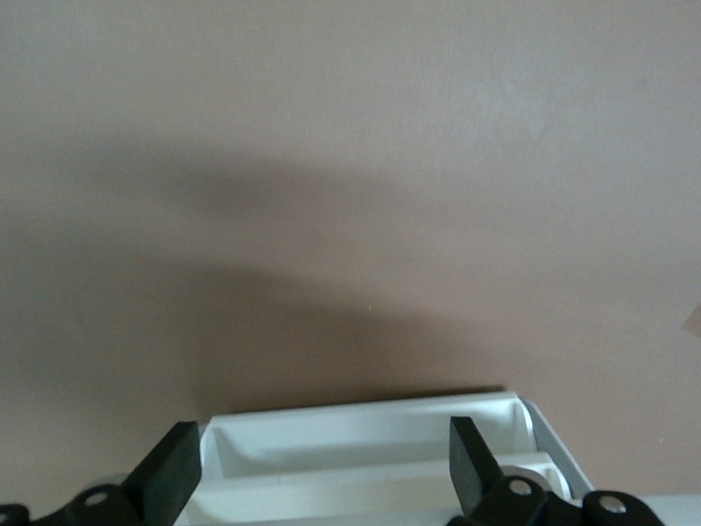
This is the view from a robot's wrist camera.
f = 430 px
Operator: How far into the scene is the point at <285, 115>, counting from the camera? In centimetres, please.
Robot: 28.8 centimetres or so.
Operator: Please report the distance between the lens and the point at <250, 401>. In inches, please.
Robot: Looks like 14.0 inches.
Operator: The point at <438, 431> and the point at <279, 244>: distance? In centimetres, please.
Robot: 19.5 centimetres
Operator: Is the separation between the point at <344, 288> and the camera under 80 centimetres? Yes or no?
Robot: Yes
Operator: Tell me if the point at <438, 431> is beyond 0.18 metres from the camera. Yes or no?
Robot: Yes
